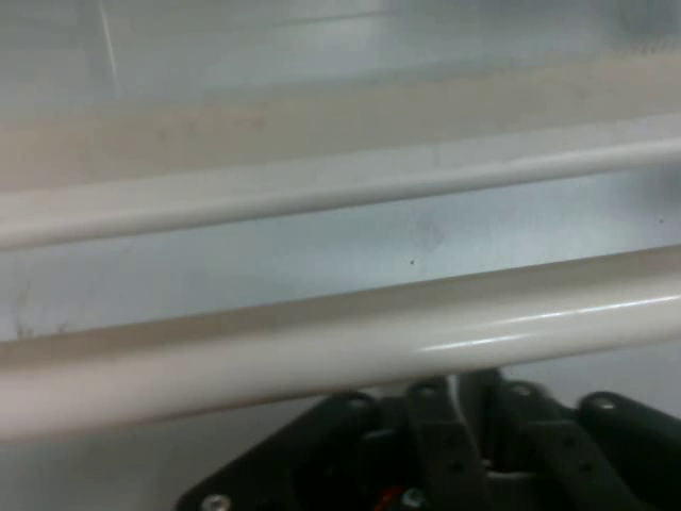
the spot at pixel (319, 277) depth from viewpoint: 10.3 inches
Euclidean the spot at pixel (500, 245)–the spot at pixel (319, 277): 3.1 inches
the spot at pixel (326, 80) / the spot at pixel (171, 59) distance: 2.7 inches
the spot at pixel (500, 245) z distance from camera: 10.7 inches
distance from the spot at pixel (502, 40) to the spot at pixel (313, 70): 3.5 inches
